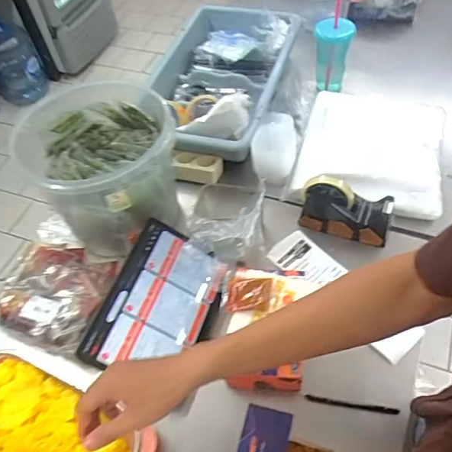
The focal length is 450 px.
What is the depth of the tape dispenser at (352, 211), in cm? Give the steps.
Opposite edges: (303, 198), (391, 221)
True span ≈ 16.0 cm
Span in pixels = sqrt((391 - 303)^2 + (221 - 198)^2) = 91 px
Distance from the camera = focal length * true span / span in pixels = 450 * 16.0 / 91 = 79.1 cm
